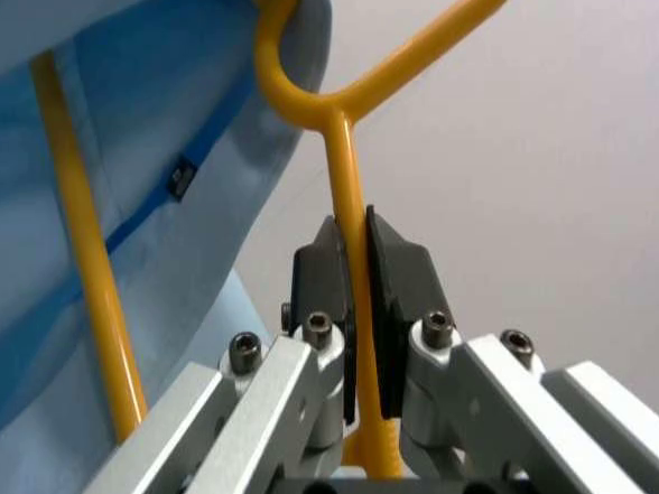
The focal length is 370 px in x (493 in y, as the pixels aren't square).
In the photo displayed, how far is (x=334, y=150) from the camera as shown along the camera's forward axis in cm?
13.3

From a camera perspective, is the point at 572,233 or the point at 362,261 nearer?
the point at 362,261

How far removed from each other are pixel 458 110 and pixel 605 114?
0.288m

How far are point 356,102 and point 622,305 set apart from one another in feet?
2.526

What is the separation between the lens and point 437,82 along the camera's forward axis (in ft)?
2.426

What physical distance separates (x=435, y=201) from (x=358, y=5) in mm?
346

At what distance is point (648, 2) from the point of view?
2.479 ft

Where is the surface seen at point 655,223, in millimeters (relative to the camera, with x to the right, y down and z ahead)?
(616, -33, 698)

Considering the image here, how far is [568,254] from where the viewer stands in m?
0.695

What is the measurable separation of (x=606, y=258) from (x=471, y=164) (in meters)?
0.282

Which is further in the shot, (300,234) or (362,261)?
(300,234)

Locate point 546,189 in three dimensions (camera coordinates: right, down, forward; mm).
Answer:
(420, -83, 712)

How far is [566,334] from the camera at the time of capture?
26.52 inches

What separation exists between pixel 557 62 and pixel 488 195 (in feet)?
0.853

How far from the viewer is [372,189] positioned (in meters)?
0.709

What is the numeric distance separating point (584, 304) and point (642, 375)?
0.430ft

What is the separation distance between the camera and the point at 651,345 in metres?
0.669

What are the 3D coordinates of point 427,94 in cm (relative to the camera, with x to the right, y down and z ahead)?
(19.7, -23.0, 73.5)

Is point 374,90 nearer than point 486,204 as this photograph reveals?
Yes

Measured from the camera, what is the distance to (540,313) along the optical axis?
2.232 feet

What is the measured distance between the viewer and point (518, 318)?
26.67 inches
